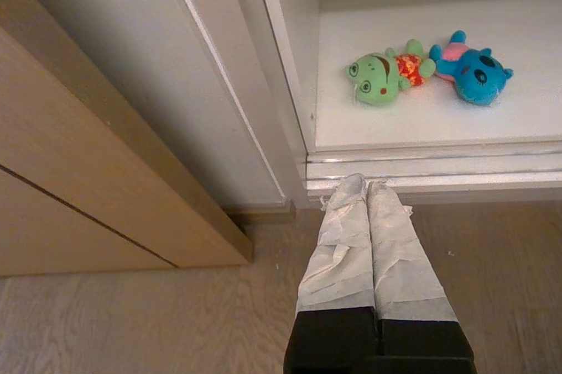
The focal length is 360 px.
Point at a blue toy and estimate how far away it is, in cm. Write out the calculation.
Pixel: (467, 65)
Edge pixels: (446, 46), (498, 94)
Size in pixels = √((498 − 446)² + (94 − 46)²) = 71 px
Physical size ≈ 15.4 cm
Distance = focal length × physical size / size in pixels = 360 × 15.4 / 71 = 78.1 cm
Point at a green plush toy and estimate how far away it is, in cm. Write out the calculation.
Pixel: (383, 73)
Edge pixels: (356, 87), (429, 58)
Size in pixels = √((429 − 356)² + (87 − 58)²) = 79 px
Physical size ≈ 16.8 cm
Distance = focal length × physical size / size in pixels = 360 × 16.8 / 79 = 76.6 cm
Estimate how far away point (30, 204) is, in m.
0.465
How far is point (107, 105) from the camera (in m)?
0.328
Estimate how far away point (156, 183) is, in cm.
42.7
